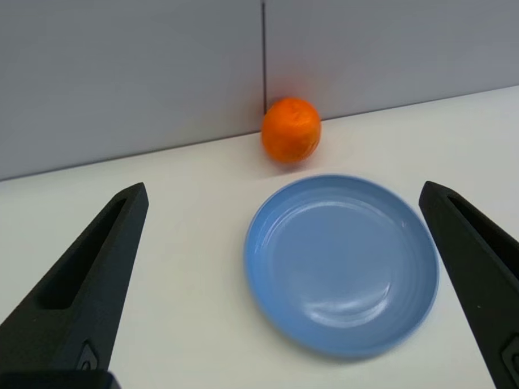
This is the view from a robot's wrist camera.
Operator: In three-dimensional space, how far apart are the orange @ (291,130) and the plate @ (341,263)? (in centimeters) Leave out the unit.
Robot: 16.1
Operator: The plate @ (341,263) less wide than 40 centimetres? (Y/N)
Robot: Y.
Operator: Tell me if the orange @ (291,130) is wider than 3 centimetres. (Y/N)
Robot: Y.
